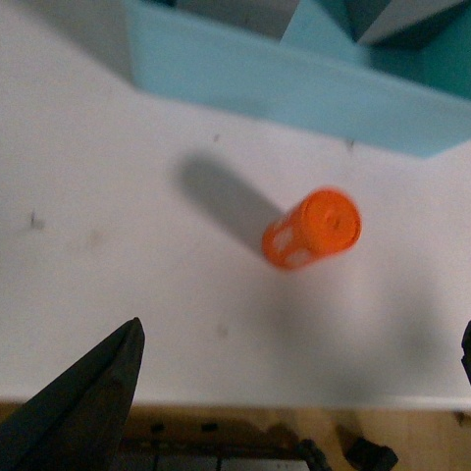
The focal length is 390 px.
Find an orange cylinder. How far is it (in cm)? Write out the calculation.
Location: (314, 229)
Opposite edges: (297, 205), (324, 258)
Apparent size = √((324 - 297)² + (258 - 205)²) = 59 px
True size ≈ 3.9 cm
Depth = focal length × true size / apparent size = 390 × 3.9 / 59 = 25.8 cm
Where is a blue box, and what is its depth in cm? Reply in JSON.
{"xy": [319, 88], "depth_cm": 29.3}
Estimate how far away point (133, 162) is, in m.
0.309
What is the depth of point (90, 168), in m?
0.297
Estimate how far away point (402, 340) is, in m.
0.352
